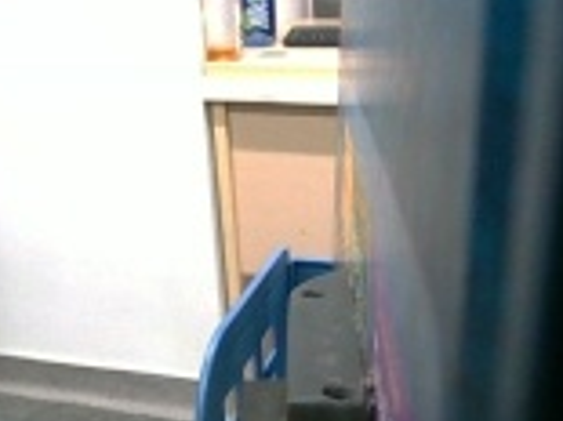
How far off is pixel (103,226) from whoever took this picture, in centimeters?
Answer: 160.1
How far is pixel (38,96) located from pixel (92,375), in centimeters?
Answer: 61.2
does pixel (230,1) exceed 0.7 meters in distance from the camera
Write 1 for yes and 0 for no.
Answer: 1
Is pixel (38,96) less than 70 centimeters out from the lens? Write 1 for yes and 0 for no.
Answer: 0
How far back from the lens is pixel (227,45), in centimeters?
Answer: 146.7
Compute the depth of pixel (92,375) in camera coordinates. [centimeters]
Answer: 173.4
